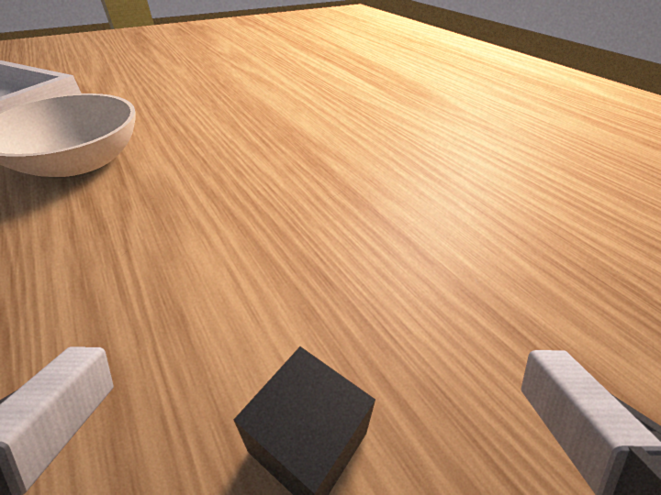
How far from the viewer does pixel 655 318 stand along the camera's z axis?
171 millimetres

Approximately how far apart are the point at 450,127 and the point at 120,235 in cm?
27.6

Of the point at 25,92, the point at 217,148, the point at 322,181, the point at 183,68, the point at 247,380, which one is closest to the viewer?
the point at 247,380

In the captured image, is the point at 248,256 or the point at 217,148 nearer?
the point at 248,256

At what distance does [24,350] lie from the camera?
15.2 centimetres

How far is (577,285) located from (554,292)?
0.016 meters

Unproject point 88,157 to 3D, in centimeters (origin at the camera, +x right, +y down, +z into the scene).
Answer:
(-15.6, -5.8, 22.7)

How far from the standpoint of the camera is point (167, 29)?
21.35 inches

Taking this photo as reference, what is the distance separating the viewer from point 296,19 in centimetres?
61.1

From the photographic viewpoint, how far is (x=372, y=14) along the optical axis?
657 mm

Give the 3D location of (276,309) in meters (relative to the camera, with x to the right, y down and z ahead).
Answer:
(-0.026, 0.030, 0.170)

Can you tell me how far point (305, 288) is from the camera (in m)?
0.180

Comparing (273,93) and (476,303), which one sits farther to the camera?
(273,93)

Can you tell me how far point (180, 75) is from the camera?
399 mm

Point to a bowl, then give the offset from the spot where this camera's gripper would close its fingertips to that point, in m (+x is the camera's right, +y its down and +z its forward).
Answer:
(65, 131), offset (-0.204, -0.122, 0.187)

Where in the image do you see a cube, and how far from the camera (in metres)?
(306, 424), 0.103 metres

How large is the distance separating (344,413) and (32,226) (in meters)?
0.218

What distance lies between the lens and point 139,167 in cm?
25.9

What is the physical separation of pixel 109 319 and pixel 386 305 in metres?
0.131
